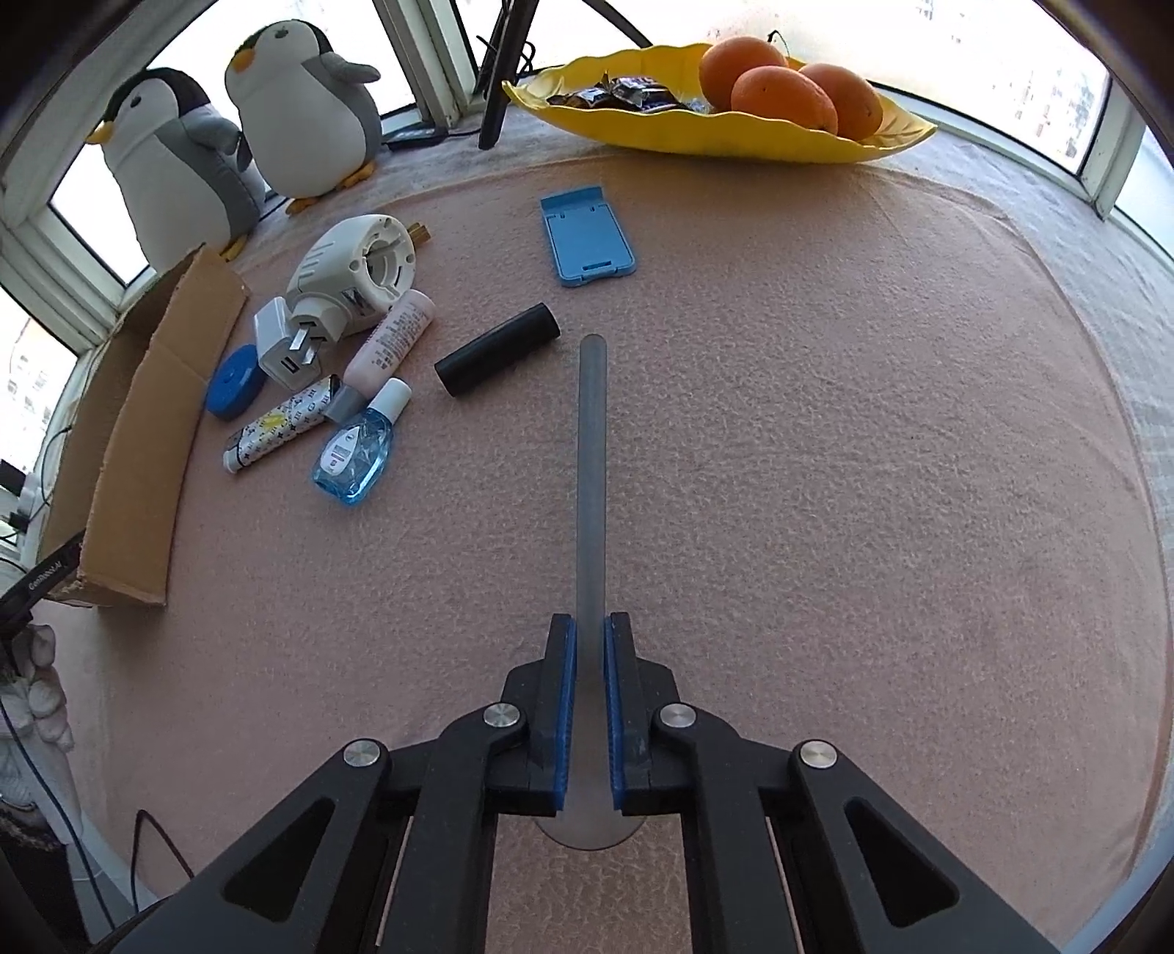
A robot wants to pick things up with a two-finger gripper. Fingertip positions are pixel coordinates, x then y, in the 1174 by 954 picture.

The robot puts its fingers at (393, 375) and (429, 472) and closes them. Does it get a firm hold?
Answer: No

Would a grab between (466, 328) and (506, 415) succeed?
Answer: Yes

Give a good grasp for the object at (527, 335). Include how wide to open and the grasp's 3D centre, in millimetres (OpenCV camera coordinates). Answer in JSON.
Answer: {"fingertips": [[460, 332], [556, 384]], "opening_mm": 59, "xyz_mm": [-36, -64, 178]}

